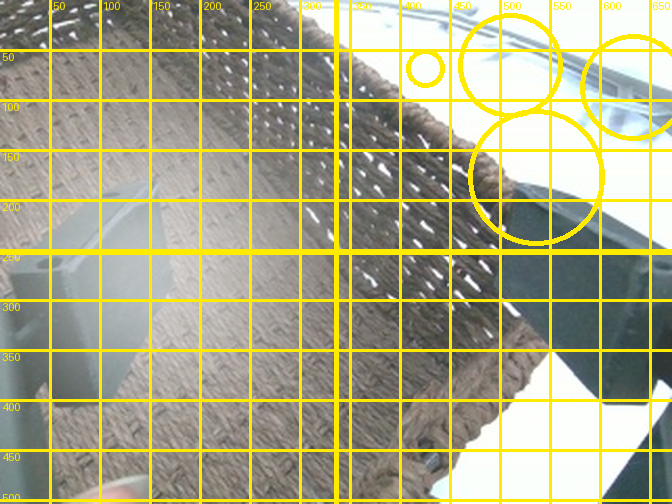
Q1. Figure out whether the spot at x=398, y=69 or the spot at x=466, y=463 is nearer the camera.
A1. The spot at x=466, y=463 is closest.

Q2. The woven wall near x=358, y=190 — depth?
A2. Looks like 22.4 cm.

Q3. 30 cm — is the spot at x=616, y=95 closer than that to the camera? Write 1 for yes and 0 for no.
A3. 0

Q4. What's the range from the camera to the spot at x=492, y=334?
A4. Roughly 19.6 cm from the viewpoint.

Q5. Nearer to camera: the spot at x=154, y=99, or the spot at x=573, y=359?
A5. Looks like the spot at x=573, y=359.

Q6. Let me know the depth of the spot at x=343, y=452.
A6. The spot at x=343, y=452 sits about 21.2 cm away.

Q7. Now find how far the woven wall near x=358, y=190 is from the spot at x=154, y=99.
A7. That's roughly 18.4 cm.

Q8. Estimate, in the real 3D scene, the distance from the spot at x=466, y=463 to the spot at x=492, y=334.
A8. My estimate is 7.0 cm.

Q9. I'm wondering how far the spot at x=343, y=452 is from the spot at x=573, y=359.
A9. My estimate is 14.9 cm.

